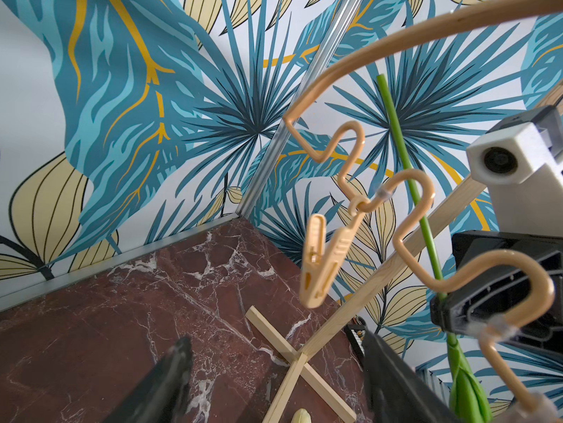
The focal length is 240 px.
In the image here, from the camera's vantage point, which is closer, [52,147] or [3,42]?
[3,42]

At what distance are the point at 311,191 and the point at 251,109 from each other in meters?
0.302

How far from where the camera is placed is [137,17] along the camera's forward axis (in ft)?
0.906

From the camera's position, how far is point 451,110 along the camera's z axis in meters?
0.560

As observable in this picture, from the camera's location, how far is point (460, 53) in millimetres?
535

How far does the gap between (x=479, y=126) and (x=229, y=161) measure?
59.6 cm

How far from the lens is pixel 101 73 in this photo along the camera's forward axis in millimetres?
279

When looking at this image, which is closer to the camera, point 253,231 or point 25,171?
point 25,171

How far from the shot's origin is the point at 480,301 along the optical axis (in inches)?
5.79

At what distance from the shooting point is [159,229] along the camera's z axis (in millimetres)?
547

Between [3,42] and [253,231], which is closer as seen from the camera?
[3,42]

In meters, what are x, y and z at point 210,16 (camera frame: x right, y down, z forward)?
(-0.106, -0.271, 0.348)

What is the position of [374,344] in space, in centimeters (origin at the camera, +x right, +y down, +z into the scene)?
(3.4, 4.6, 8.7)

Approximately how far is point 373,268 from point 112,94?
27.94 inches

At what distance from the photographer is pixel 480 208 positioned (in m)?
0.572

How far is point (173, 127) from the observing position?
411mm

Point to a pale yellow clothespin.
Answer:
(318,264)

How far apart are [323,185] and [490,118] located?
0.408 m
